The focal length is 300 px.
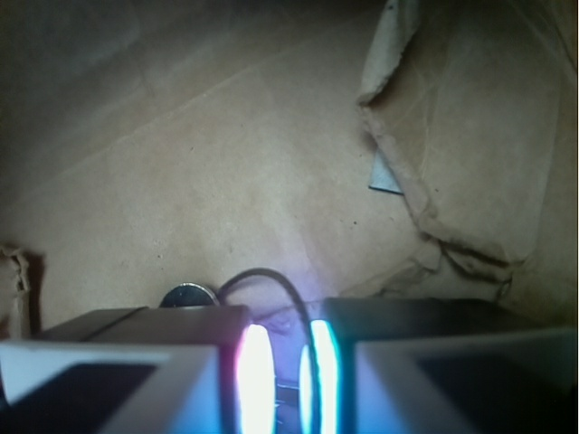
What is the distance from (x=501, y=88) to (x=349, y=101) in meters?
0.036

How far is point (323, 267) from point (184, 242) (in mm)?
35

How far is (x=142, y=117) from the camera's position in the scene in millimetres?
82

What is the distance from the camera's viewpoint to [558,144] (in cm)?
6.2

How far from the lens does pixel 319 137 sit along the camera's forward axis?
74mm

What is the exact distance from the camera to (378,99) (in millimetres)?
64

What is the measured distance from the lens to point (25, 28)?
0.227ft

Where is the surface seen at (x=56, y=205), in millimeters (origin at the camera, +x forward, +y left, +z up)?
(81, 62, 4)

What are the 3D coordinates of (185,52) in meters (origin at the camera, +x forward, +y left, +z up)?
(0.080, 0.025, 0.047)

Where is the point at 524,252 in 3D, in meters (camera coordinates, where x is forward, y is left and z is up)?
(0.061, -0.054, -0.007)

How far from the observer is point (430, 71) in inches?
2.72

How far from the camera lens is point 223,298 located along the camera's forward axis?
7.0 centimetres

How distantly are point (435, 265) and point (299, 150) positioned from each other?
4.1 centimetres

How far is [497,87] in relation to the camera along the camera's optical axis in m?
0.067

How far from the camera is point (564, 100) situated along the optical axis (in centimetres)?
6.3

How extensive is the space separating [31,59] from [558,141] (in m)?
0.136

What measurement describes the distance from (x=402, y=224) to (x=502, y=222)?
0.022 meters
